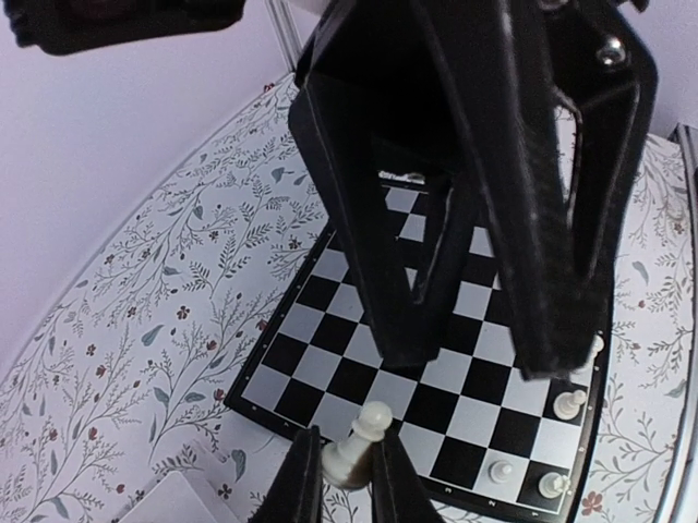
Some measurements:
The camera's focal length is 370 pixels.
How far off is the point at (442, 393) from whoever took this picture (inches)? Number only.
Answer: 9.9
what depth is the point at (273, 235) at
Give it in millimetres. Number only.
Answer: 408
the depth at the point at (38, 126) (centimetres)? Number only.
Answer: 36.6
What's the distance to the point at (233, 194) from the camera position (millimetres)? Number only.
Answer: 474
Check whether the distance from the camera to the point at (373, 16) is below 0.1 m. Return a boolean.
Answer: true
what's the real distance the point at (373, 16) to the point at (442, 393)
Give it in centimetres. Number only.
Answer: 24.4
